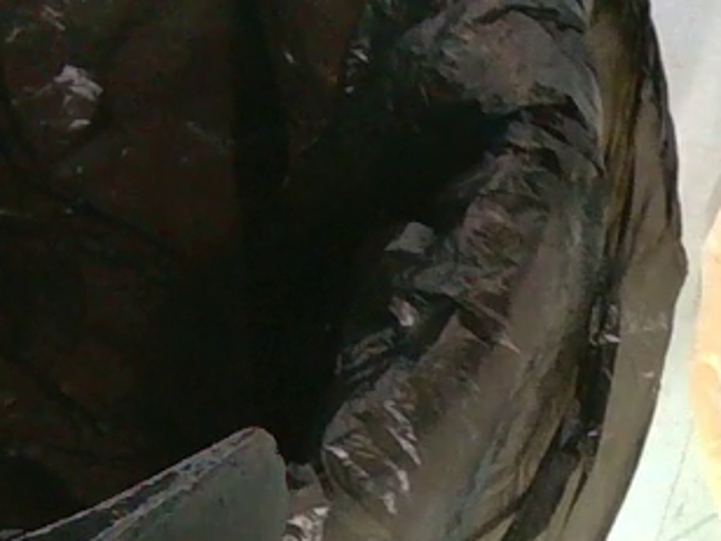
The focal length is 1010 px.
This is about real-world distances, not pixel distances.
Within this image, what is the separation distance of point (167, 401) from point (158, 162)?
9.4 cm

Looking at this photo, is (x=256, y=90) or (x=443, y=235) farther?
(x=256, y=90)

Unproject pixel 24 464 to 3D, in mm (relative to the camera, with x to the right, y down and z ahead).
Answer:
(-108, 65, 360)

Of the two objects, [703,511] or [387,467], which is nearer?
[387,467]

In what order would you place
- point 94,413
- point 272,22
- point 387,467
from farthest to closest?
1. point 94,413
2. point 272,22
3. point 387,467

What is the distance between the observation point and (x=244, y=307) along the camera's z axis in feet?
1.467

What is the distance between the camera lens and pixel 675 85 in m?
0.500

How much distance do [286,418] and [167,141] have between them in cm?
12.1

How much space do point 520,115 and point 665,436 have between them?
0.273 m

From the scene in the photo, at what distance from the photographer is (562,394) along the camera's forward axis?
8.76 inches

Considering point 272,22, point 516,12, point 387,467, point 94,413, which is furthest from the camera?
point 94,413

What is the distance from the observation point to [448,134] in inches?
9.26

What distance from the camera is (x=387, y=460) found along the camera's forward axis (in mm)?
193

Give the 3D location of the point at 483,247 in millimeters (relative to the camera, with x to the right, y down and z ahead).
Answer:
(25, -5, 205)

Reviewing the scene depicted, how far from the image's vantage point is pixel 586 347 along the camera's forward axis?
8.83 inches

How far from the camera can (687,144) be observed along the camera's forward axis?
48.7 cm

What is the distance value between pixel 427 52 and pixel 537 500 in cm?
10.4

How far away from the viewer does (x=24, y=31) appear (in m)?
0.369

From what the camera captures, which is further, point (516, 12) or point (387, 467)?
point (516, 12)

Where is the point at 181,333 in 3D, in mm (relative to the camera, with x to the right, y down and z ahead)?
(-69, 26, 430)

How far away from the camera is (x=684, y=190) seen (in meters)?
0.479

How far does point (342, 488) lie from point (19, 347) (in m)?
0.214

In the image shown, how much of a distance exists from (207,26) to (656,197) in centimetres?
18.2
